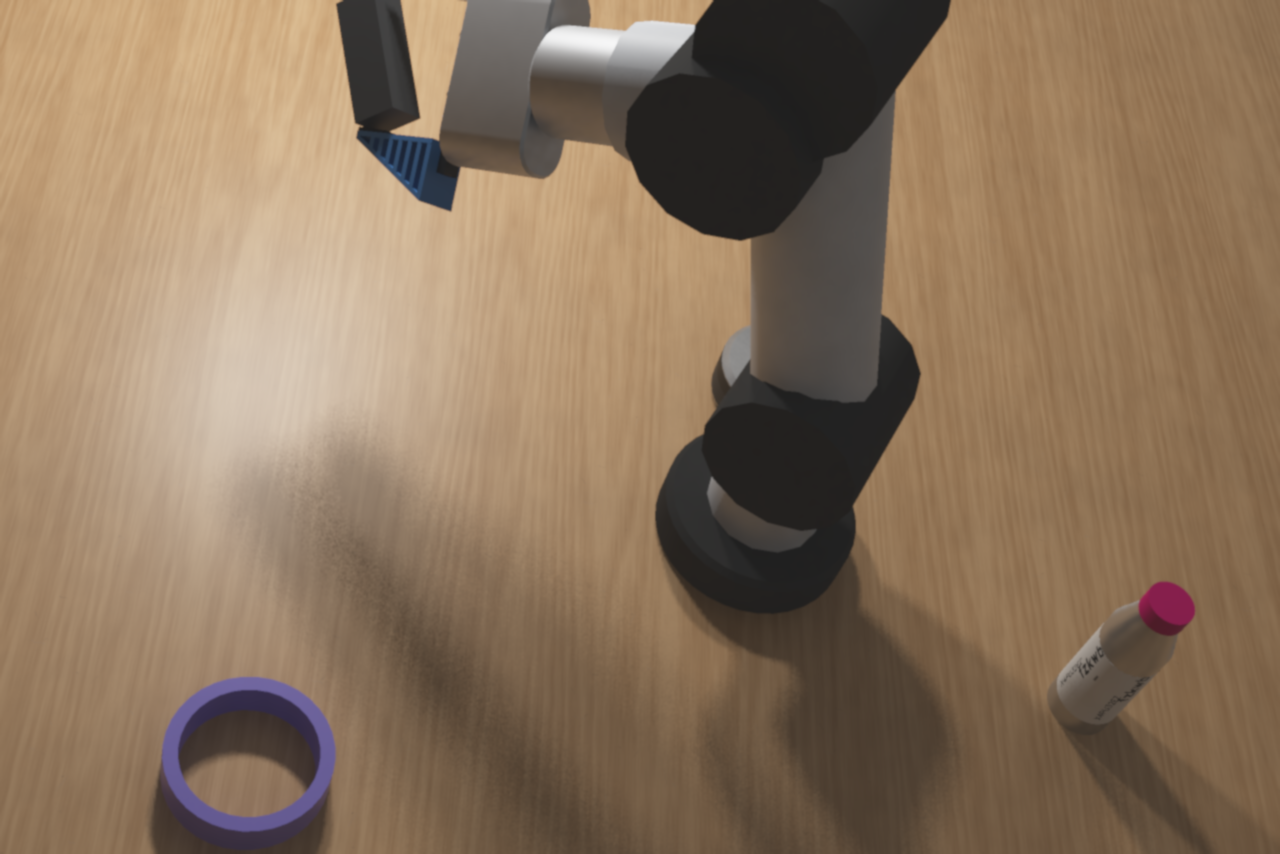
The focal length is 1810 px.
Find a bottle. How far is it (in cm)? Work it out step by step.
Position in the image: (1120, 659)
Endpoints: (1096, 632), (1148, 681)
Size in pixels = √((1148 - 1096)² + (681 - 632)²) = 71 px
Physical size ≈ 4.2 cm
Distance from the camera = focal length × physical size / size in pixels = 1810 × 4.2 / 71 = 107.1 cm
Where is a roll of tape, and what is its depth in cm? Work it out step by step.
Position in the image: (255, 700)
Endpoints: (162, 749), (331, 777)
Size in pixels = √((331 - 162)² + (777 - 749)²) = 171 px
Physical size ≈ 9.1 cm
Distance from the camera = focal length × physical size / size in pixels = 1810 × 9.1 / 171 = 96.3 cm
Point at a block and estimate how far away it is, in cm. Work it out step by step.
Position in the image: (378, 63)
Endpoints: (346, 69), (410, 58)
Size in pixels = √((410 - 346)² + (69 - 58)²) = 65 px
Physical size ≈ 3.8 cm
Distance from the camera = focal length × physical size / size in pixels = 1810 × 3.8 / 65 = 105.8 cm
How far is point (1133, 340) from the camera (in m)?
1.388
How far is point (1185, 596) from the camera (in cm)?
107.5
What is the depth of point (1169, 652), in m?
1.086
